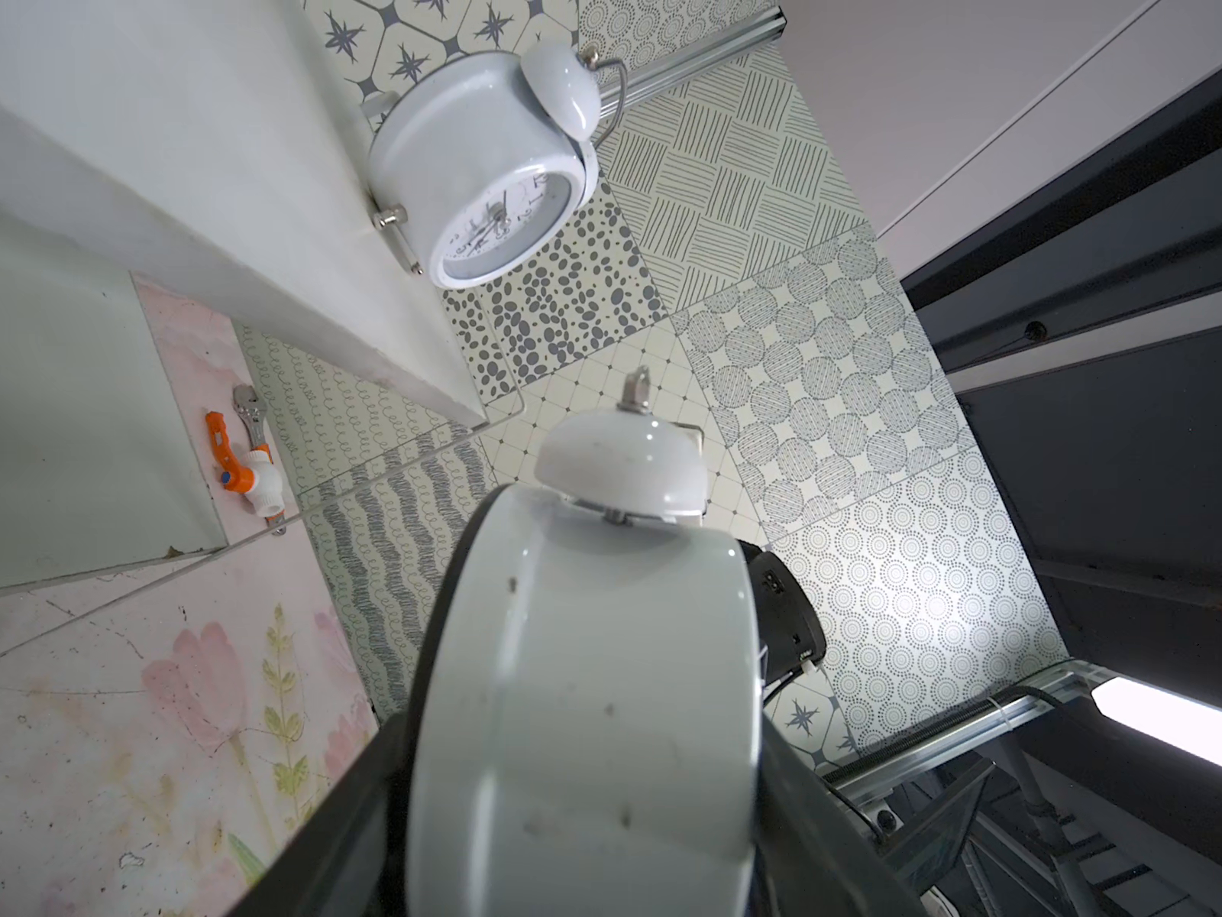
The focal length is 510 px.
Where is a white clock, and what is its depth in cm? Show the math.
Position in the image: (484, 163)
Edges: (403, 237), (583, 65)
Span in the image = √((583 - 403)² + (237 - 65)²) = 249 px
True span ≈ 9.4 cm
Depth = focal length × true span / span in the image = 510 × 9.4 / 249 = 19.3 cm
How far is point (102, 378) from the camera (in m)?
0.268
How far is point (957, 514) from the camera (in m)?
0.759
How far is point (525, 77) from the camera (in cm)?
19.7
